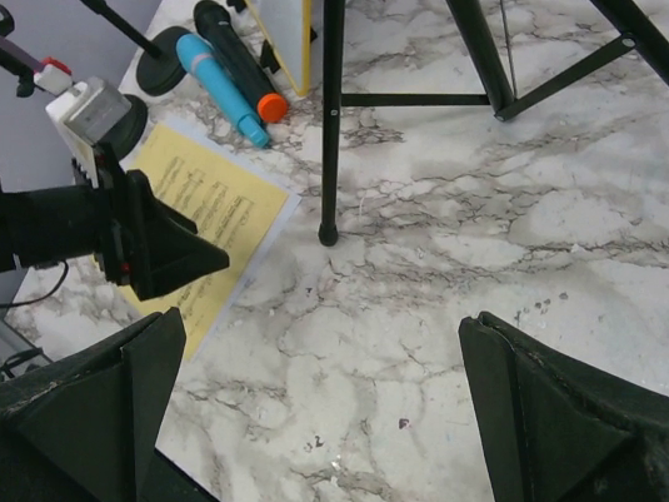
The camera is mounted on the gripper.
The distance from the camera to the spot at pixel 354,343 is 427 millimeters.
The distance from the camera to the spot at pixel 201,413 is 489 millimeters.
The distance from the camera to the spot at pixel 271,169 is 551 millimeters.
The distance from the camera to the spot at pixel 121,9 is 823 millimeters.
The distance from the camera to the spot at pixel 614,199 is 356 millimeters.
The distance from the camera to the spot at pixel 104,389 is 101 millimeters.
